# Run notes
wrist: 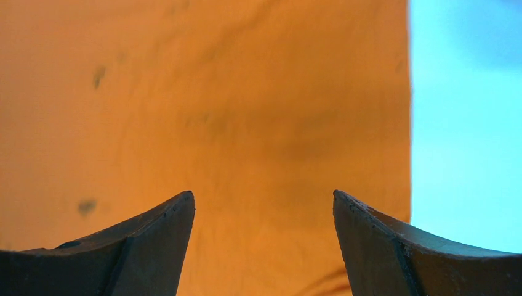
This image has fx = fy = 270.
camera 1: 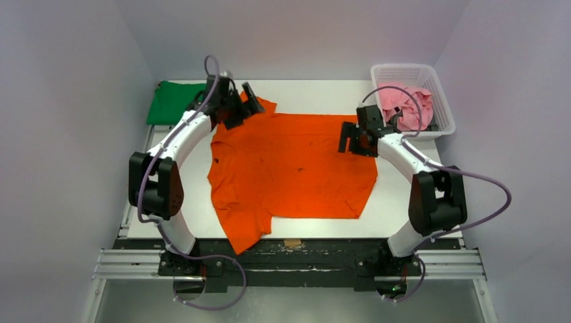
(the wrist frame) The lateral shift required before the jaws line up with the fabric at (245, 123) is 1.3 cm to the left.
